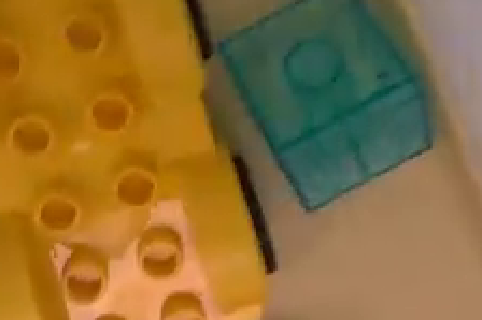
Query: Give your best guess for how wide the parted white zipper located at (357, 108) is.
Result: The camera can't see the parted white zipper from here.
